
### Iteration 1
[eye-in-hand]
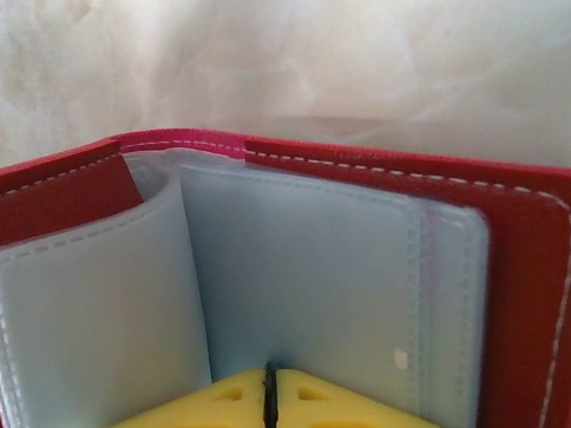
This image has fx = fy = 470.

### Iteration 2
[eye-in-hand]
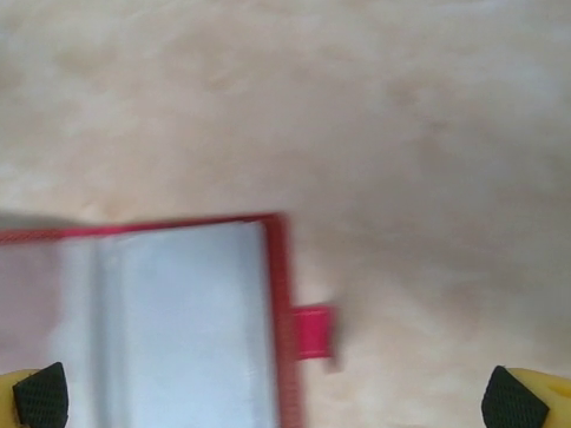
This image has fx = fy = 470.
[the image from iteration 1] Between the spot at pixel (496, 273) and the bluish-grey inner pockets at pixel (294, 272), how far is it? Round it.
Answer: Straight line: 3cm.
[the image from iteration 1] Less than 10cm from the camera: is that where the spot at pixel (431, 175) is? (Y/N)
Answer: Y
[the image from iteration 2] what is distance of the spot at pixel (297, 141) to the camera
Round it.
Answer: The depth is 21cm.
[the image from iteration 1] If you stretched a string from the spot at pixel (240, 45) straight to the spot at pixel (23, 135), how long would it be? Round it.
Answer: Around 13cm, point to point.
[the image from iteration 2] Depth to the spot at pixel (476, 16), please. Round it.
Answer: Maybe 21cm.
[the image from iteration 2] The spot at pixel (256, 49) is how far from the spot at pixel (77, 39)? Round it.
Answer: That's roughly 9cm.
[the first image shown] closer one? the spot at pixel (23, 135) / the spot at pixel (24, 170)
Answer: The spot at pixel (24, 170) is closest.
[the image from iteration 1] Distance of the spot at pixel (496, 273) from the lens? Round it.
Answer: The spot at pixel (496, 273) sits about 6cm away.
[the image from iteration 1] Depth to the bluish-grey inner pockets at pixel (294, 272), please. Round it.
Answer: I'd estimate 8cm.
